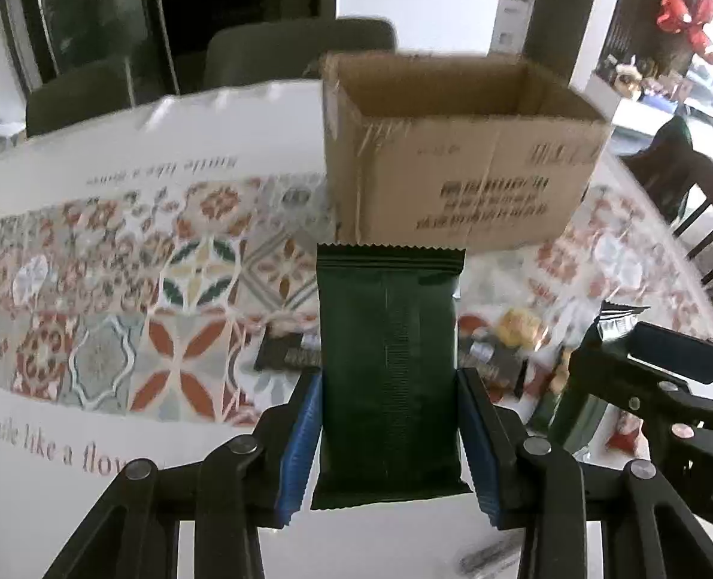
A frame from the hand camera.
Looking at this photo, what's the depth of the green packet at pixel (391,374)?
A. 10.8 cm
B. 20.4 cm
A

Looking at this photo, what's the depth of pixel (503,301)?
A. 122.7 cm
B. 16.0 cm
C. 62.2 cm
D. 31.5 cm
D

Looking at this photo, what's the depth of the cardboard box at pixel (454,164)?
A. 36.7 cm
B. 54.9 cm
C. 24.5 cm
C

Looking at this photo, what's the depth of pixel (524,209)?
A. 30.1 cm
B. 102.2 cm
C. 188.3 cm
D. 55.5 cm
A

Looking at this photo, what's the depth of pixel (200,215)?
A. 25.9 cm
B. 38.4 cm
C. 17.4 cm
B

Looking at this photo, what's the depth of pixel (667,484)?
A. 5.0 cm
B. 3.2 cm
A

